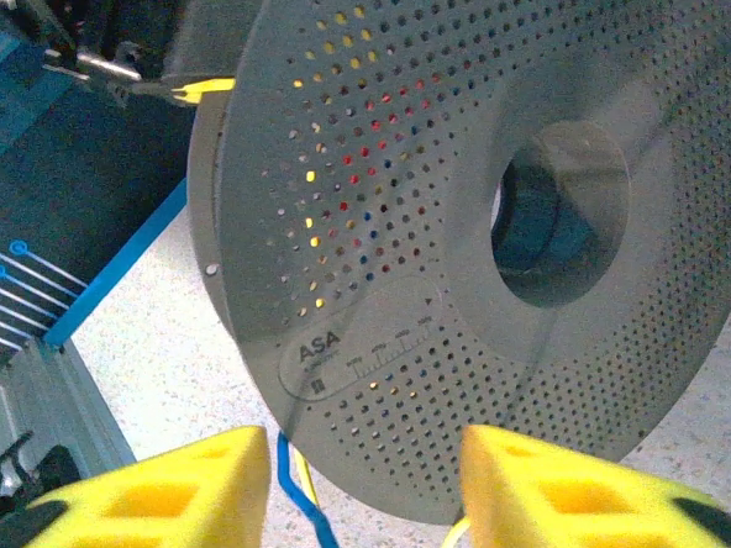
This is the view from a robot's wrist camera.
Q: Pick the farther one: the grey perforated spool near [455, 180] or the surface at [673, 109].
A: the surface at [673, 109]
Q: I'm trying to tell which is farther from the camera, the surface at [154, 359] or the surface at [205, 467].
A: the surface at [154, 359]
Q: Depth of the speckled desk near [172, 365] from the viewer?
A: 461mm
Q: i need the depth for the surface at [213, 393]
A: 419mm
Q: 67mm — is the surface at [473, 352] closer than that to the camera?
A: no
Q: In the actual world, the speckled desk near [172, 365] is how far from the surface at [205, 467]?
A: 424mm
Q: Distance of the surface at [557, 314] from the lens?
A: 145mm
